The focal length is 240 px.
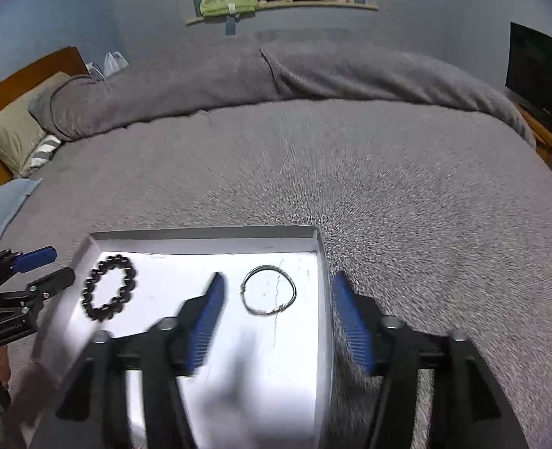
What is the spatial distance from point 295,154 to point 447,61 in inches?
88.28

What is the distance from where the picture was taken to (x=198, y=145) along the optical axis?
41.0 cm

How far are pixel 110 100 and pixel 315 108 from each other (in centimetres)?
68.8

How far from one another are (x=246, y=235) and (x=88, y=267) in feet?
0.75

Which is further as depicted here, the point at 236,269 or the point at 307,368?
the point at 236,269

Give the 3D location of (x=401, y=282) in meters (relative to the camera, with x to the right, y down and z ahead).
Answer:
(0.110, 0.051, 0.184)

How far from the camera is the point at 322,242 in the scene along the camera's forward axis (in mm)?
182

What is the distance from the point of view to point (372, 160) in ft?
1.01

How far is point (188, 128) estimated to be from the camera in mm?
472

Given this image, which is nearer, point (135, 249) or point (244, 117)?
point (135, 249)

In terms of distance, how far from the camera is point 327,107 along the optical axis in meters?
0.45

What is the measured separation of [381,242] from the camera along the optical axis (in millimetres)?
216

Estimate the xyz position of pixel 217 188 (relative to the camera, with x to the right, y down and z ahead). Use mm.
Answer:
(-79, -48, 310)

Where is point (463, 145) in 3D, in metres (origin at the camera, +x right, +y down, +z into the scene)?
(0.337, -0.141, 0.312)

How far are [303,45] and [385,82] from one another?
305 mm

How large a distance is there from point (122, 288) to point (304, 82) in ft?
1.70

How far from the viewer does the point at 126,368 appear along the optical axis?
62 mm

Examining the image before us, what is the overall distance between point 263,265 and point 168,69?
0.86 metres

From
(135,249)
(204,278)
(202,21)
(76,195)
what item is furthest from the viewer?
(202,21)

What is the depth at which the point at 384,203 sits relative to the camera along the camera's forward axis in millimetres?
250

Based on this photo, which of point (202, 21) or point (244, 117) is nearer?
point (244, 117)

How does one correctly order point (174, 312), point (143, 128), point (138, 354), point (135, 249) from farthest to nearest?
point (143, 128), point (135, 249), point (174, 312), point (138, 354)

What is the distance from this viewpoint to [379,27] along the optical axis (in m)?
1.34
